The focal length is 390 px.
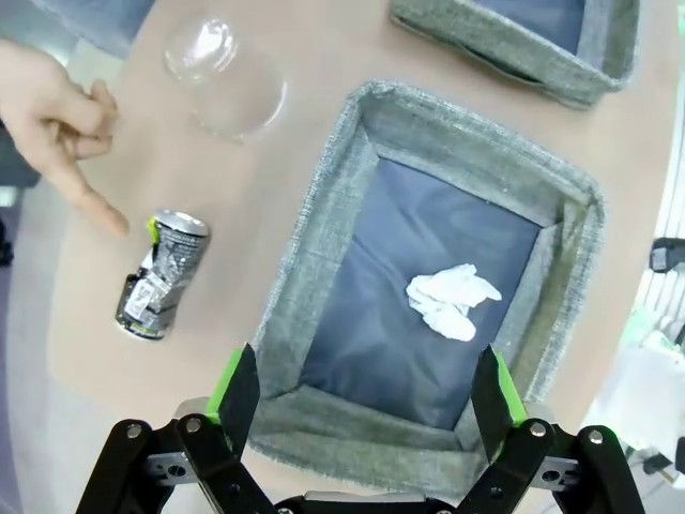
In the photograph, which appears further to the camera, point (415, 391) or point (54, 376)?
point (54, 376)

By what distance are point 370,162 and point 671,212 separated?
0.515 meters

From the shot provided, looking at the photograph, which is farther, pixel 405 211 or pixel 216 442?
pixel 405 211

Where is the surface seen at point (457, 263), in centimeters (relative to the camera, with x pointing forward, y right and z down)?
(32.8, 9.6, 0.0)

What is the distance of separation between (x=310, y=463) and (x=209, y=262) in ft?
0.646

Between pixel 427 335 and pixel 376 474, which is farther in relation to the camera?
pixel 427 335

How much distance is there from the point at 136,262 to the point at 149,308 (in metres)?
0.072

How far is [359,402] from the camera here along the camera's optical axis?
1.111ft

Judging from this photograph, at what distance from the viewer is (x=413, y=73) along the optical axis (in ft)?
1.056

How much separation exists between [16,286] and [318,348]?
68.23 inches

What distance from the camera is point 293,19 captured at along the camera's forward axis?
0.321 metres

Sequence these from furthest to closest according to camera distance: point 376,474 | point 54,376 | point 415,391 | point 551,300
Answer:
1. point 54,376
2. point 415,391
3. point 551,300
4. point 376,474

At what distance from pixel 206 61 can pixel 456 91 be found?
21.8 cm

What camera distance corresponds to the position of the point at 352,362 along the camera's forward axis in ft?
1.105

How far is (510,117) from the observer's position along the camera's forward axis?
0.322 m

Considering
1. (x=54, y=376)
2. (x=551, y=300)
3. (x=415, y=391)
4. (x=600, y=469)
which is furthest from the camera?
(x=54, y=376)

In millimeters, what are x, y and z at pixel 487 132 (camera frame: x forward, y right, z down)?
(257, 101, -95)

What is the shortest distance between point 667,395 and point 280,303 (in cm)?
47.8

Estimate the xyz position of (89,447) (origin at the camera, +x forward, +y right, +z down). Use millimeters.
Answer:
(1322, -1145, 812)

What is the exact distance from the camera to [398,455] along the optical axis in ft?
0.985

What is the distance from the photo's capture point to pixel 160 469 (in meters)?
0.088

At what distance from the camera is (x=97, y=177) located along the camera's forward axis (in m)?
0.341

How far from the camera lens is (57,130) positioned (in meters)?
0.195
